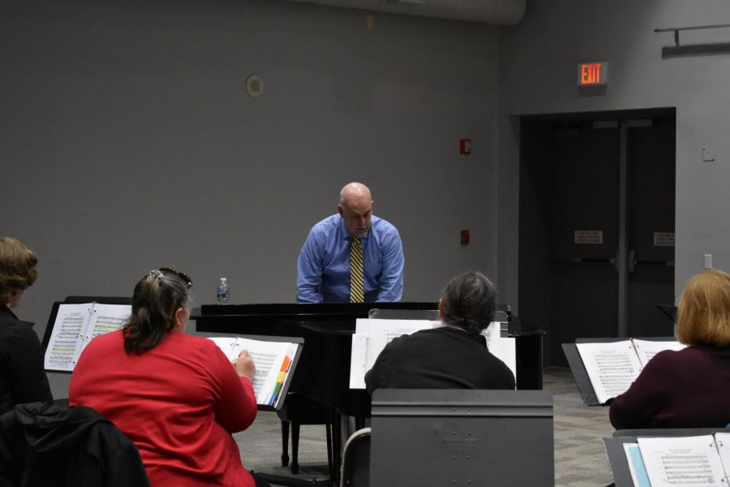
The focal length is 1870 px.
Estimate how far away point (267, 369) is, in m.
6.767
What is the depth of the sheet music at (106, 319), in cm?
831.6
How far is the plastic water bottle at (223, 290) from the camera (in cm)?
1307.3
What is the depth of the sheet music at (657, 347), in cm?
701.0
